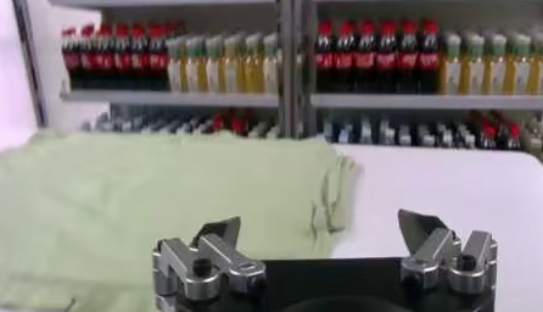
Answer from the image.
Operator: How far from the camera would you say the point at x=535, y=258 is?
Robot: 320 mm
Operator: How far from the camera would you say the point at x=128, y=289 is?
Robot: 304 mm
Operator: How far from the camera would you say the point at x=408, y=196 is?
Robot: 396 mm
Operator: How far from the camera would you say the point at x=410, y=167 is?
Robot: 442 mm
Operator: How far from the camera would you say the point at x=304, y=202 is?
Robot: 391 mm
